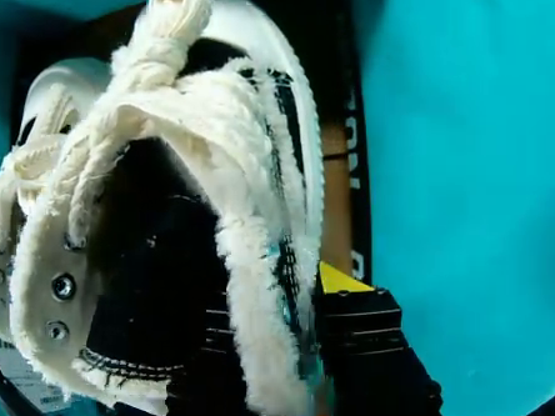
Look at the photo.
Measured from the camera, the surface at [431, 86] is 77 millimeters away.
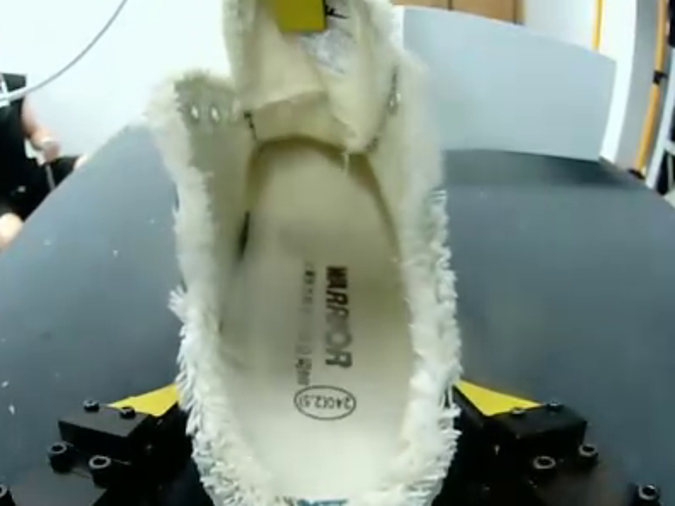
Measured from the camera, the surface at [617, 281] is 175 millimeters away.
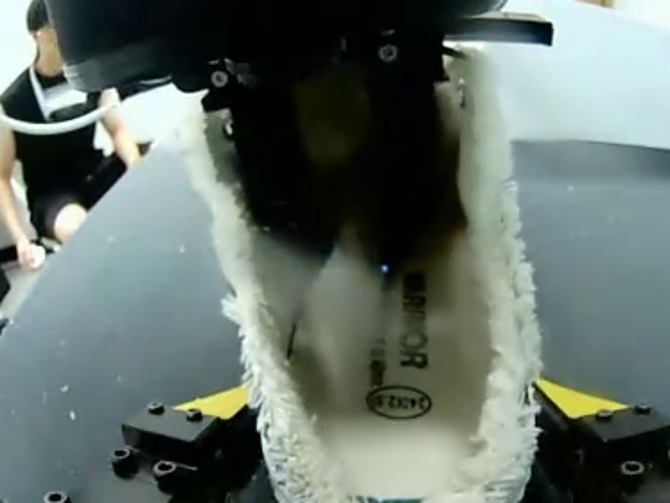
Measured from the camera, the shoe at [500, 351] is 77 millimeters away.
